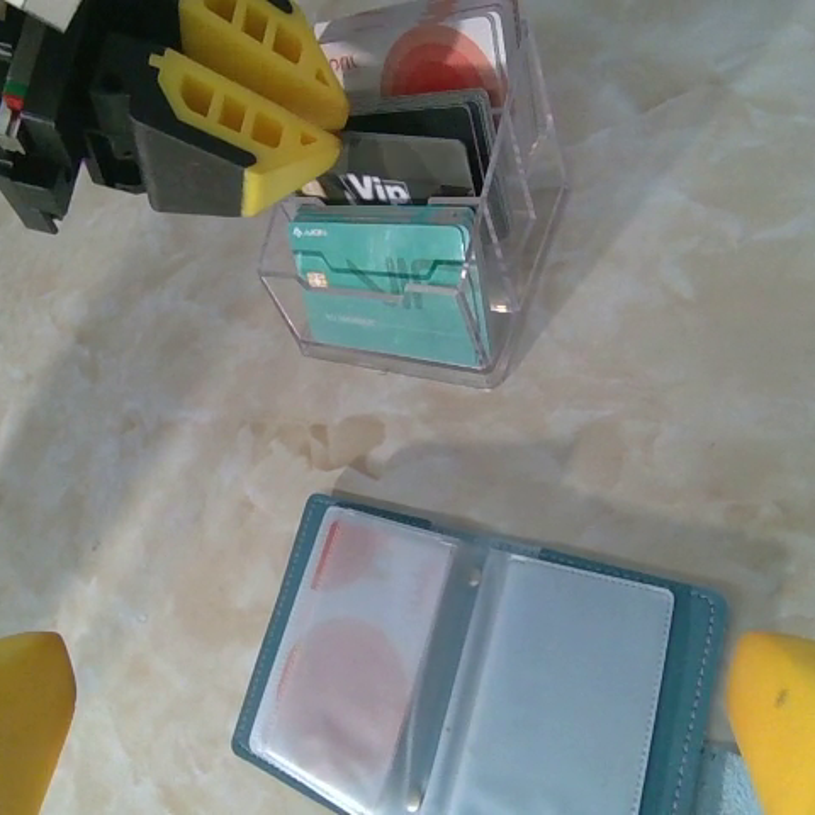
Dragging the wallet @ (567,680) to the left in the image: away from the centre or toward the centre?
toward the centre
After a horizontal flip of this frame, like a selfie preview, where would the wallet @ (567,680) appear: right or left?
left
